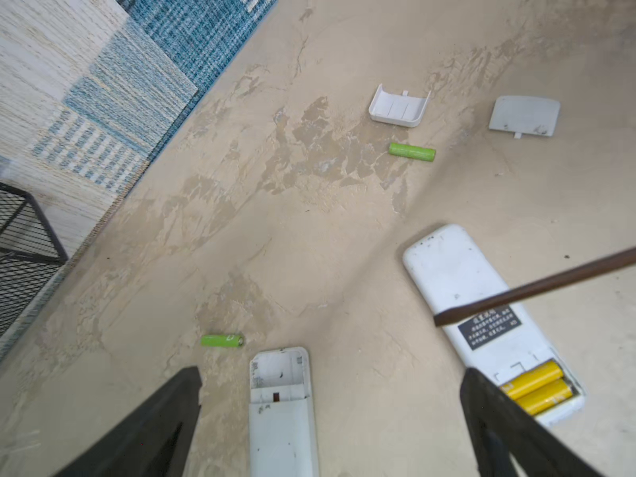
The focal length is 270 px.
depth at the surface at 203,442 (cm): 25.4
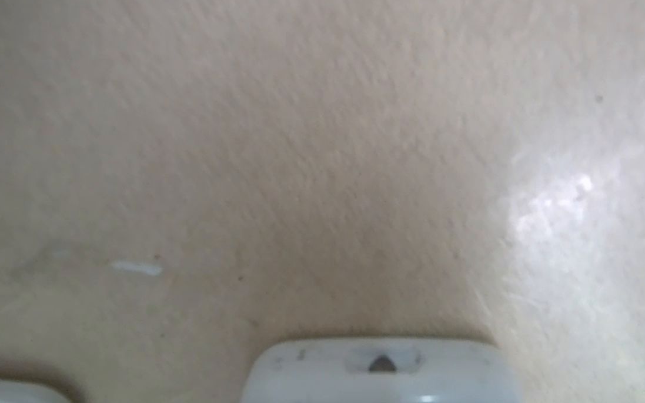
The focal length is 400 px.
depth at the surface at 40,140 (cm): 6.7
